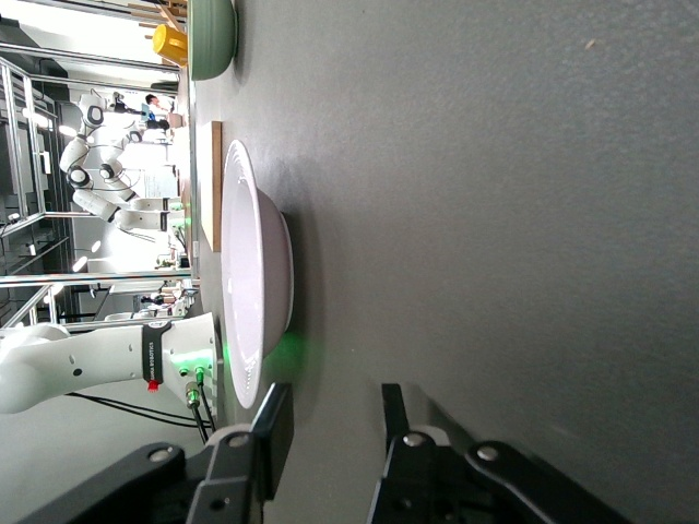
Input: How far back from the lens is the surface at (288, 212)?
Output: It's about 32.8 cm away.
Input: Can you tell me which is farther away, the surface at (502, 34) or the surface at (316, 71)?
Output: The surface at (316, 71) is farther.
Input: In this picture, how far from the camera is the surface at (489, 213)?
Output: The surface at (489, 213) sits about 12.3 cm away.
